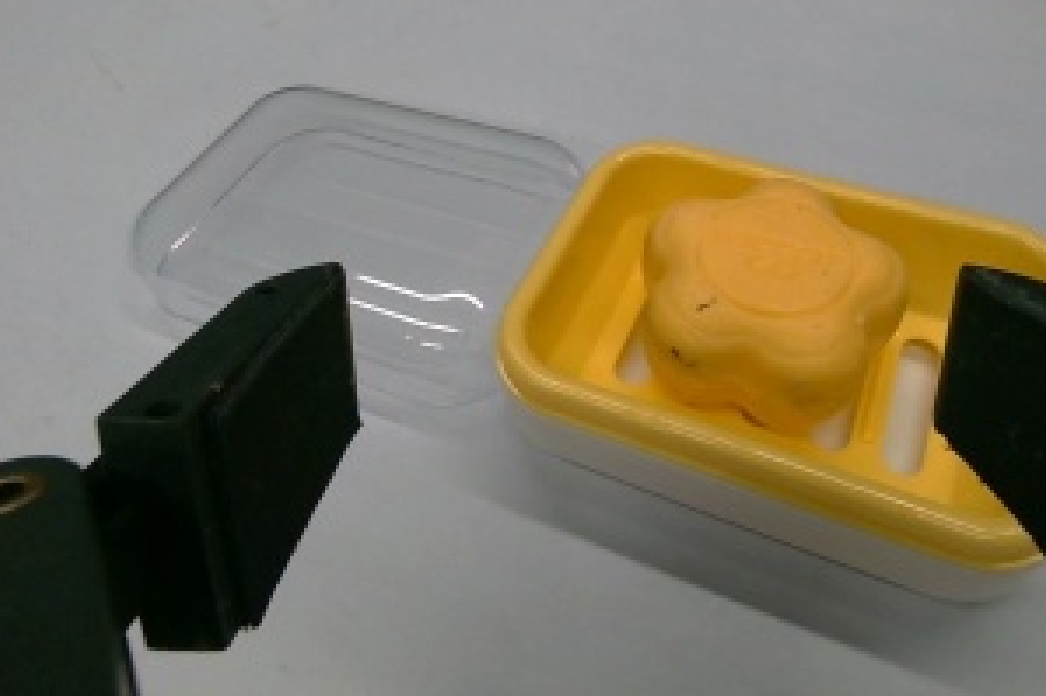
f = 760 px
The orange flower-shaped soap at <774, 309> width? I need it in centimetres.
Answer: 5.9 cm
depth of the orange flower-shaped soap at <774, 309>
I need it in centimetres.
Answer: 16.8 cm or so.
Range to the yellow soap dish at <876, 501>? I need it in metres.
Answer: Somewhere near 0.150 m.
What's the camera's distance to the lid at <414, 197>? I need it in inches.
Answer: 10.4 in or so.
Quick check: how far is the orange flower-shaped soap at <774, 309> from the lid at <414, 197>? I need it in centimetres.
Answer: Just about 14.4 cm.
